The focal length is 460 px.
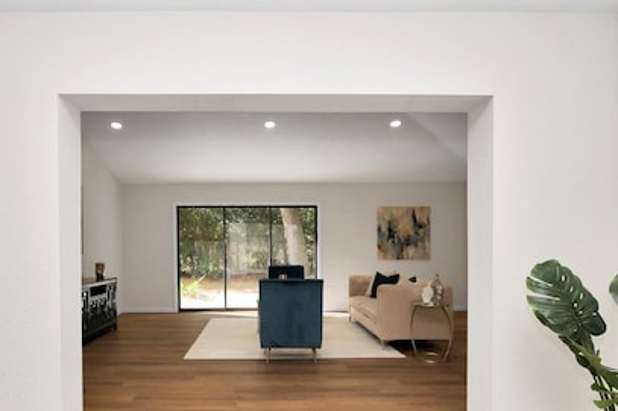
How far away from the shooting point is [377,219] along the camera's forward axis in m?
9.20

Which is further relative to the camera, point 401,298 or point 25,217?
point 401,298

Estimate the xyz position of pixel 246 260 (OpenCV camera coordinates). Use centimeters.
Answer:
(-127, 112, 903)

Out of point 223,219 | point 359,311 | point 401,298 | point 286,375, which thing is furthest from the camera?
point 223,219

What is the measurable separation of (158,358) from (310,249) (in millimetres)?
4710

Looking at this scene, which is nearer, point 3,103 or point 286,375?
point 3,103

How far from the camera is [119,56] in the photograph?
2456mm

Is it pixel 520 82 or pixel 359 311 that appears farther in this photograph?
pixel 359 311

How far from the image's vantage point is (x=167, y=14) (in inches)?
98.4

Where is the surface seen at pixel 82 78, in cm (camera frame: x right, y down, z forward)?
(-122, -68, 242)

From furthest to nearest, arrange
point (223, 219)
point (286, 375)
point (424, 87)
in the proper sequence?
1. point (223, 219)
2. point (286, 375)
3. point (424, 87)

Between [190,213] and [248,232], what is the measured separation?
1.21 metres

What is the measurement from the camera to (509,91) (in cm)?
265

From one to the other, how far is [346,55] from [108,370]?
3.68 m

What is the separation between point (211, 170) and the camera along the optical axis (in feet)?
27.3

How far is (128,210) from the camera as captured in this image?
28.5ft

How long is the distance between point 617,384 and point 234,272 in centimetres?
757

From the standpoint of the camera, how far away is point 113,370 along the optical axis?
424cm

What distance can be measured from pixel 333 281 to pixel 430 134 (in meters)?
3.30

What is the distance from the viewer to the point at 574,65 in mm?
2696

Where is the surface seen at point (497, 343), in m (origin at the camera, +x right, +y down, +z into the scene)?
(1.02, 0.76, 2.53)

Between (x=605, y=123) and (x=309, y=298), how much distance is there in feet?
10.1

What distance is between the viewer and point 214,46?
2.51 meters
